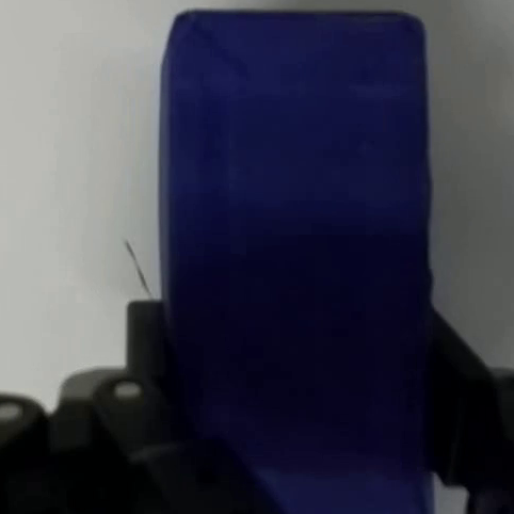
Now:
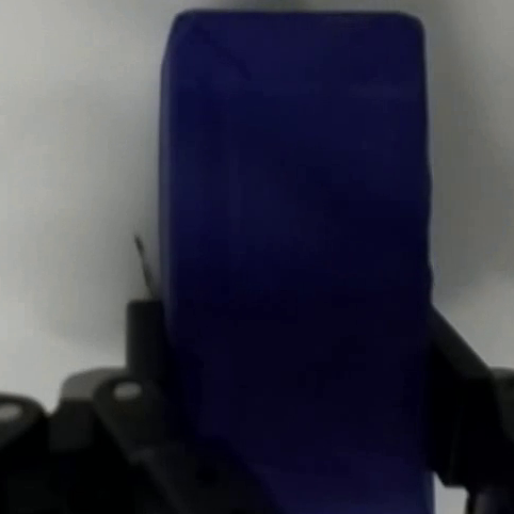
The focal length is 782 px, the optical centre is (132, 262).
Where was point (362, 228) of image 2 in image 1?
moved
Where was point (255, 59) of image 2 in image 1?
moved
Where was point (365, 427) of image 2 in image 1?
moved
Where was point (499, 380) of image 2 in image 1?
on the gripper
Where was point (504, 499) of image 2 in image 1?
on the gripper
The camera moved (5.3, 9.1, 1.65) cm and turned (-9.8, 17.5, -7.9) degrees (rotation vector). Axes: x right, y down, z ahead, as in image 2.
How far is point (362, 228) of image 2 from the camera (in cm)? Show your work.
In image 1: it moved, so can't triangulate
Estimated depth ≈ 13.7 cm
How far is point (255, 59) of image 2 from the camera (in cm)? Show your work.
In image 1: it moved, so can't triangulate
Estimated depth ≈ 13.8 cm
